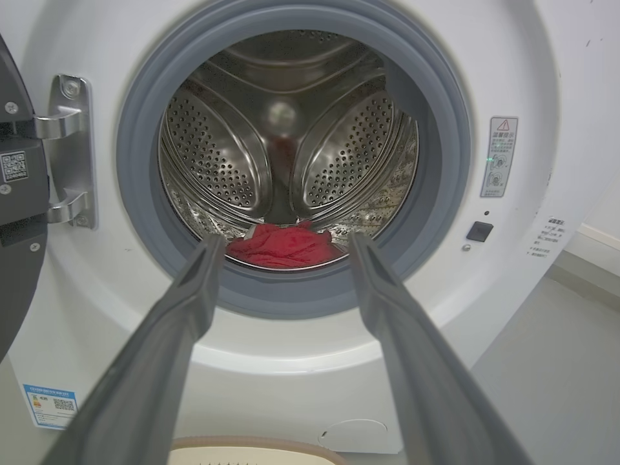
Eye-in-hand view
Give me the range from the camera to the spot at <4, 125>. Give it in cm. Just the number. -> 20.6
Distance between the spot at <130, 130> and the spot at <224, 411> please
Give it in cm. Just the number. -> 40.4
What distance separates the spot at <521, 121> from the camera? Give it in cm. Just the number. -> 30.2
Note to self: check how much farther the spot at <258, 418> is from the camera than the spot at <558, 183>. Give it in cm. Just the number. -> 16.3
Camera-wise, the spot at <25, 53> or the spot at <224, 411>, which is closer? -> spot at <25, 53>
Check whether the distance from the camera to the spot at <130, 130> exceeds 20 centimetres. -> Yes
